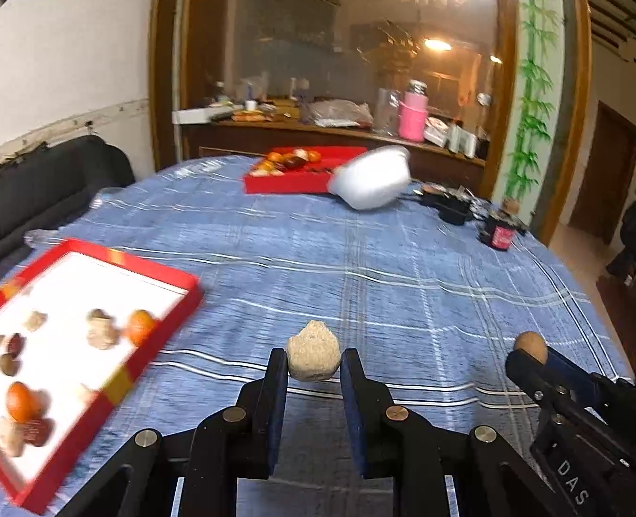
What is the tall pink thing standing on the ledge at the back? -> A bottle or flask
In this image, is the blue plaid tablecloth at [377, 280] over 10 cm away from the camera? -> Yes.
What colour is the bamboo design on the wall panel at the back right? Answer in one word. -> Green
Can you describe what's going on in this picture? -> A black two-fingered gripper is at a pale, stone-like lump above a table covered in blue plaid cloth, with a red-rimmed tray of small roundish objects to the left, a tilted white bowl further back and another gripper at the right.
